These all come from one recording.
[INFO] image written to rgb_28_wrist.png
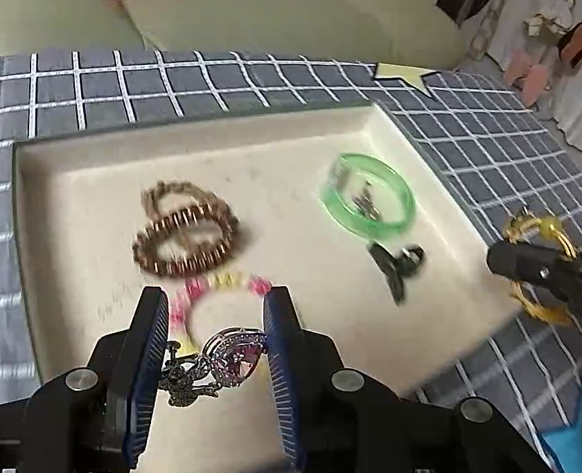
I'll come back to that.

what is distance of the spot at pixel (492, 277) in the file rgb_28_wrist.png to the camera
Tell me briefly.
It's about 291 mm away.
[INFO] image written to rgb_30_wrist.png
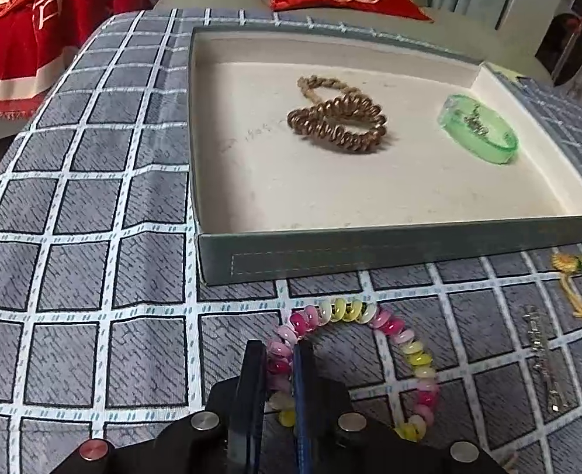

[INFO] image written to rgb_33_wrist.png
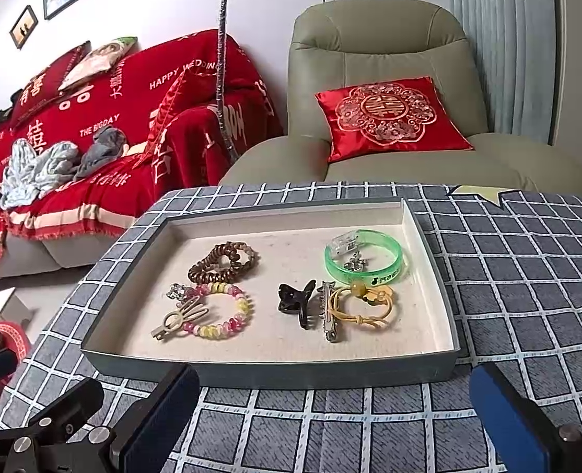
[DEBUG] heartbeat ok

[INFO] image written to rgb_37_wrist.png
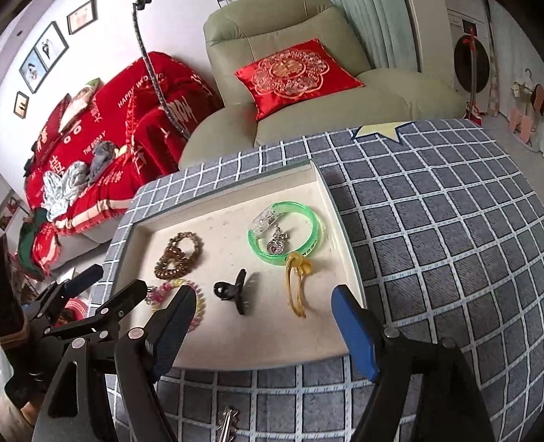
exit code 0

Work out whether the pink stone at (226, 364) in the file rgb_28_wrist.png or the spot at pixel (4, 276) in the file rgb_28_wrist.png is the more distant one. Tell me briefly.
The spot at pixel (4, 276) in the file rgb_28_wrist.png, it's more distant.
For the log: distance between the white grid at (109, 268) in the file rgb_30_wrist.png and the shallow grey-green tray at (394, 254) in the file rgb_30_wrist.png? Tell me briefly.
129 mm or so.
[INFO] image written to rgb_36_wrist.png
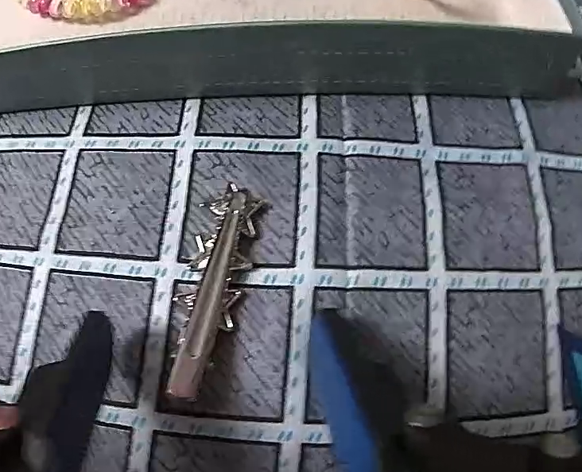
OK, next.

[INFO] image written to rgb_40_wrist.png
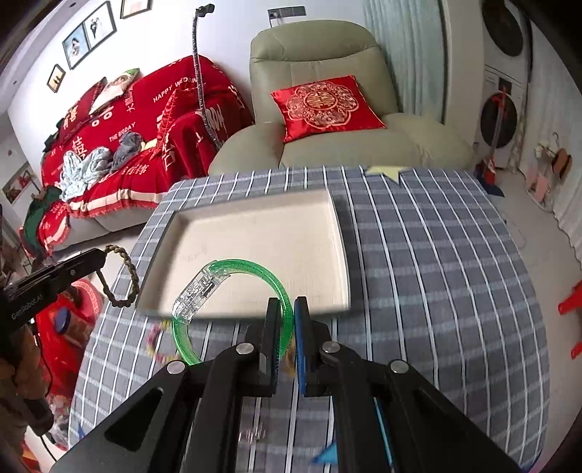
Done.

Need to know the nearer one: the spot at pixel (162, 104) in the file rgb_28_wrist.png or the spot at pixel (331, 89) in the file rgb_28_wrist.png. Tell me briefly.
The spot at pixel (162, 104) in the file rgb_28_wrist.png is nearer.
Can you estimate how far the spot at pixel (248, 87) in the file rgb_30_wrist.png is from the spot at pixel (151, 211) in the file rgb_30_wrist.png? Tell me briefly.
roughly 129 mm
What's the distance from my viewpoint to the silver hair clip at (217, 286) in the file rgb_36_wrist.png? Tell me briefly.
Maybe 130 mm.
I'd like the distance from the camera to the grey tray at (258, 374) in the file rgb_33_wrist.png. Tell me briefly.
About 191 mm.
